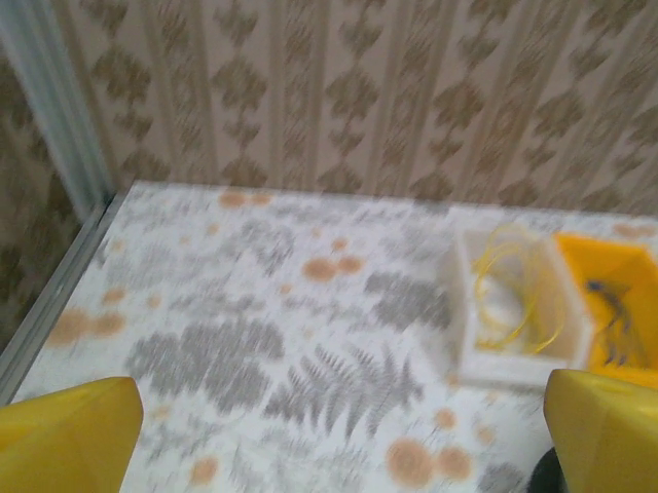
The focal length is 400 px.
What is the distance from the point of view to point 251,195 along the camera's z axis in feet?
1.96

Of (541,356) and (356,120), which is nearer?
(541,356)

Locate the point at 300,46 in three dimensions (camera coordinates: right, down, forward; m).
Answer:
(-0.037, -0.236, 0.469)

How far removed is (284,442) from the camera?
1.156 feet

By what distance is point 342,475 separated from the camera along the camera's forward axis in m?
0.34

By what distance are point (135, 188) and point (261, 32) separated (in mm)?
291

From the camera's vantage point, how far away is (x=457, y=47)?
1.557ft

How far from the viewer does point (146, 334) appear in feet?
1.36

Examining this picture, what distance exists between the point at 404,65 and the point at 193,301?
1.235 ft

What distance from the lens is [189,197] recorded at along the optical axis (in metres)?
0.58

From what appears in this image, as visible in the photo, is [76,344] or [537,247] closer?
[76,344]

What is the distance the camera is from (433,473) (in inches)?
13.62

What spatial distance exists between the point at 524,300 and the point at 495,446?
0.612ft

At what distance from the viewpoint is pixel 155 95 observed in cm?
50.4

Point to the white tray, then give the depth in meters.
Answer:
[495, 365], 0.386 meters

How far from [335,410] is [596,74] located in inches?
20.21

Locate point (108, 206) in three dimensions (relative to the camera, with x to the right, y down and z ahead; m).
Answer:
(-0.324, -0.058, 0.575)

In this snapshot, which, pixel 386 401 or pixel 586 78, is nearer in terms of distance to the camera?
pixel 386 401
